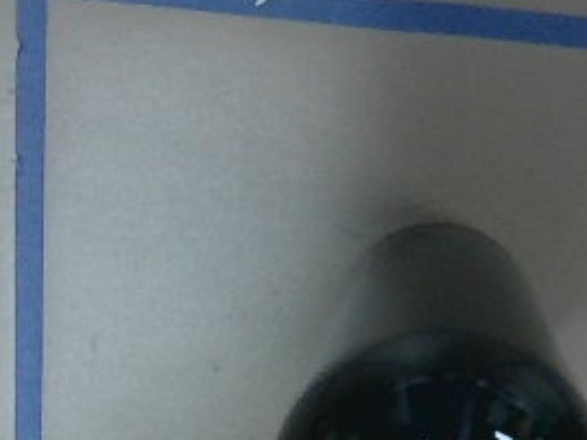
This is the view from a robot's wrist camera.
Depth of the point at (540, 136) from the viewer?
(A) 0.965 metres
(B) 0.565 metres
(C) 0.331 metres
C
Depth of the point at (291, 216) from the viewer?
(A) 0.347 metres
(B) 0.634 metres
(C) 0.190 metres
A
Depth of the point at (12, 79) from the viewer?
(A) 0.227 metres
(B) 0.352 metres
B
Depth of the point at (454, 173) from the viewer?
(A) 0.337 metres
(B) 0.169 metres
A
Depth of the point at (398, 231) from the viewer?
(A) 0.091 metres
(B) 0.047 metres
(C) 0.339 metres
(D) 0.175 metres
C
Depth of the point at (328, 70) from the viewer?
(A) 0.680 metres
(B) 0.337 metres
B
